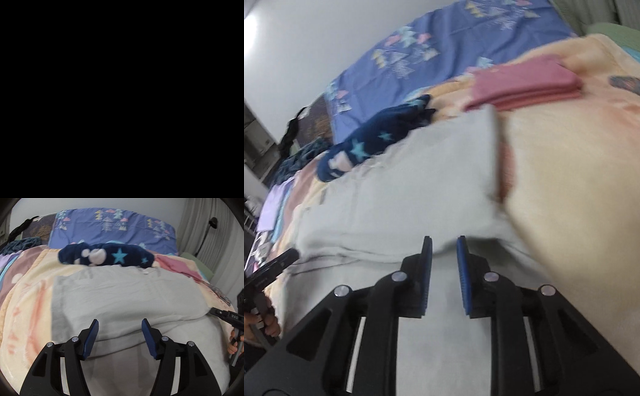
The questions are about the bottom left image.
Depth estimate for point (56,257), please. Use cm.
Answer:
Approximately 35.2 cm.
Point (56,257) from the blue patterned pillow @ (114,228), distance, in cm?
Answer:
Roughly 68.9 cm in a straight line.
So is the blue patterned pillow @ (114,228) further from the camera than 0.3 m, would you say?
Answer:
Yes.
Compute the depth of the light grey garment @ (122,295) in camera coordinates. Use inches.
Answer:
Maybe 8.0 in.
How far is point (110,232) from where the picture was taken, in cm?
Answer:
76.3 cm, roughly.
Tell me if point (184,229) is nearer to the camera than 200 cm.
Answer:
Yes.
